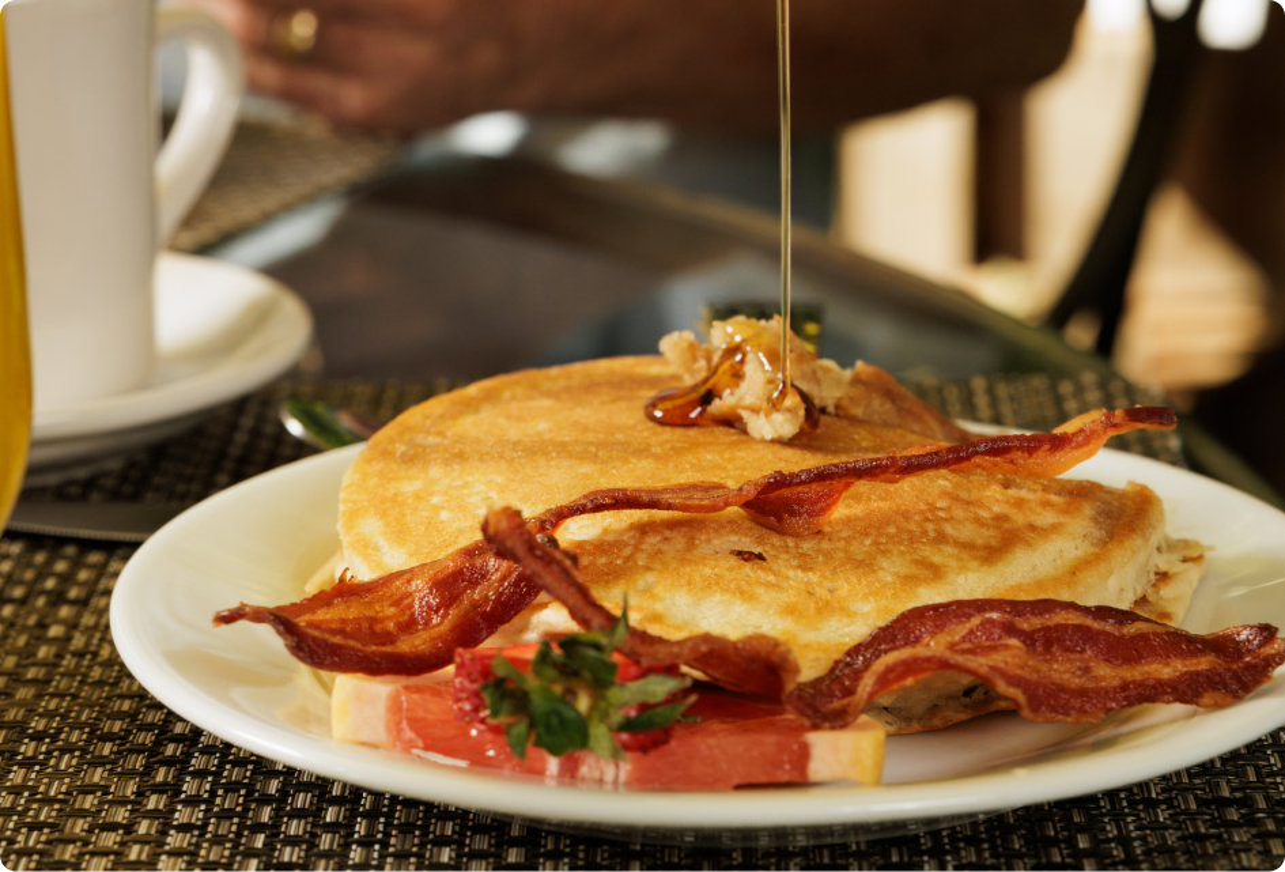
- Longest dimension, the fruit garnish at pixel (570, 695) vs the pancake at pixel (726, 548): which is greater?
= pancake
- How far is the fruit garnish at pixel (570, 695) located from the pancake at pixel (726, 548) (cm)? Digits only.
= 4.5
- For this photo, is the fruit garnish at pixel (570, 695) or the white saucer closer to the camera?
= fruit garnish
